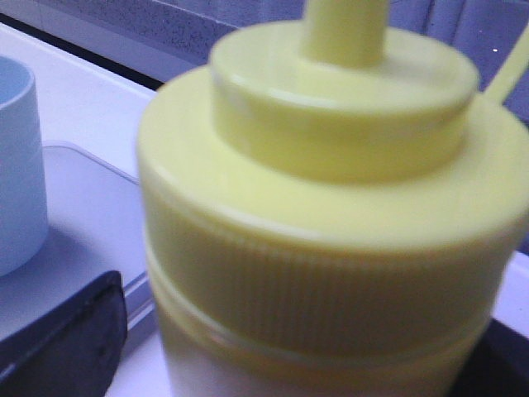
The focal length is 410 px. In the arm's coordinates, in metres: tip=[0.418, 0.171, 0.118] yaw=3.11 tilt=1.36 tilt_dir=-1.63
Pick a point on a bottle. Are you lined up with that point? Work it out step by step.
Bottle: pixel (331, 208)
Where the gripper would land if lowered straight down: (272, 300)
Gap right in the picture ≈ 0.002 m
Gap up in the picture ≈ -0.031 m, after correcting for the viewing angle (in raw pixels, the point is above the landing spot)
Picture right, in the arm's axes = (cos(yaw), sin(yaw)) = (cos(3.11), sin(3.11)) = (-1.000, 0.032)
Picture up, in the arm's axes = (-sin(yaw), cos(yaw)) = (-0.032, -1.000)
Move = gap right · picture right + gap up · picture up = 0.002 · (-1.000, 0.032) + (-0.031) · (-0.032, -1.000) = (-0.001, 0.031) m
Goal = tip + move = (0.418, 0.171) + (-0.001, 0.031) = (0.417, 0.202) m
Length of the move = √((-0.001)² + 0.031²) = 0.031 m
Lined up (within 0.02 m)? 0.031 ≥ 0.02, so no
